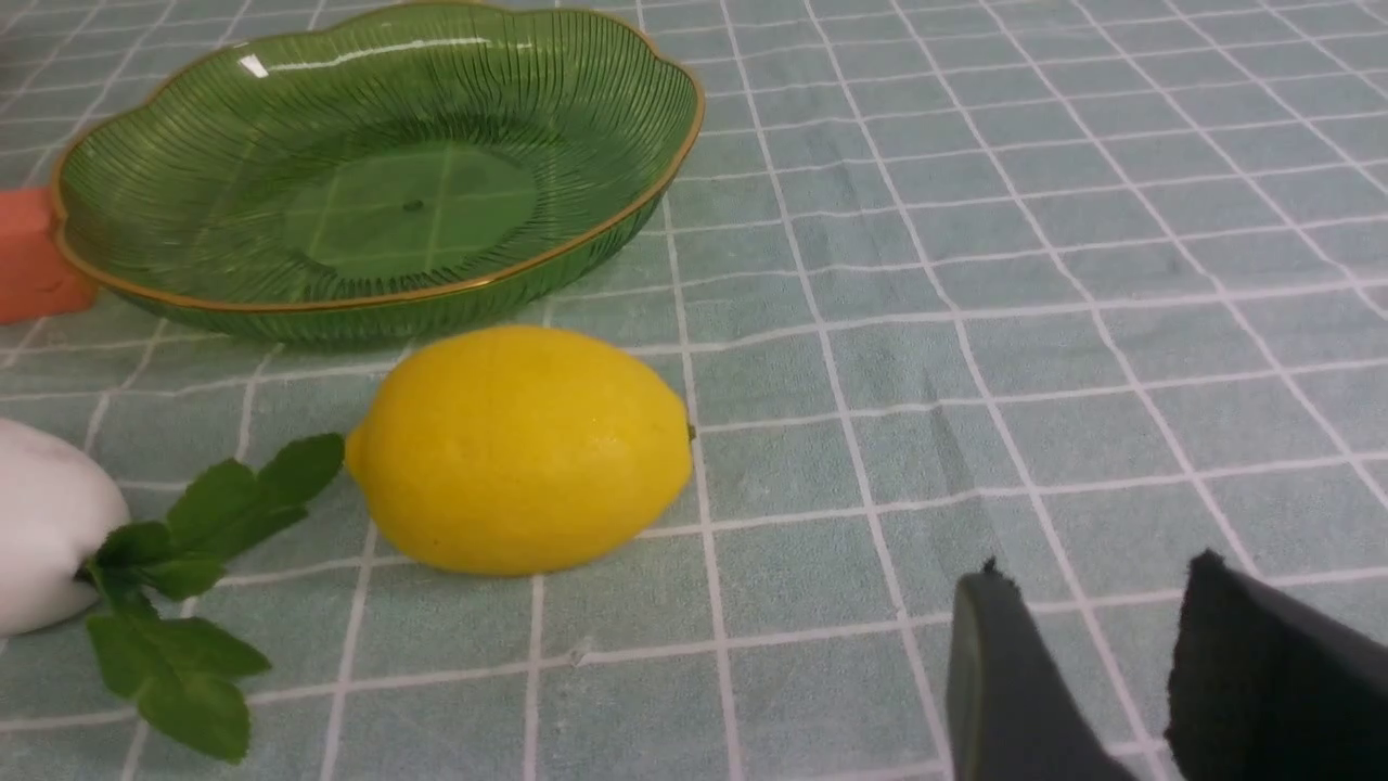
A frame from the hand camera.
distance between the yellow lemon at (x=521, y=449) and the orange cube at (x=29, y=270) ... 25 centimeters.
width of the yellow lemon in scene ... 9 centimeters.
